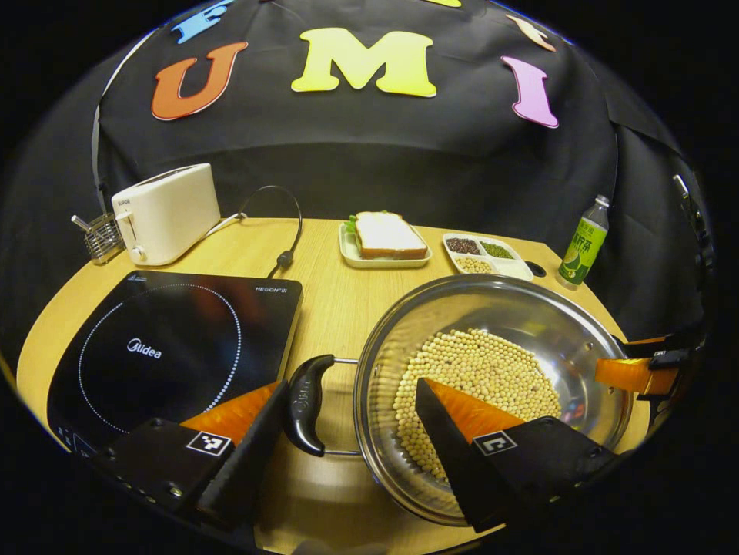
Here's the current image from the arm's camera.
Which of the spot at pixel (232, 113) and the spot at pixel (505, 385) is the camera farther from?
The spot at pixel (232, 113).
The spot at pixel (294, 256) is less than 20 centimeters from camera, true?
Nope.
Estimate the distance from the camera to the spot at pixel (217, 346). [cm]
Approximately 15.6 centimeters.
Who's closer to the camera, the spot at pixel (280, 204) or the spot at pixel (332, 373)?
The spot at pixel (332, 373).
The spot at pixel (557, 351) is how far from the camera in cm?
Approximately 21.2 centimeters.
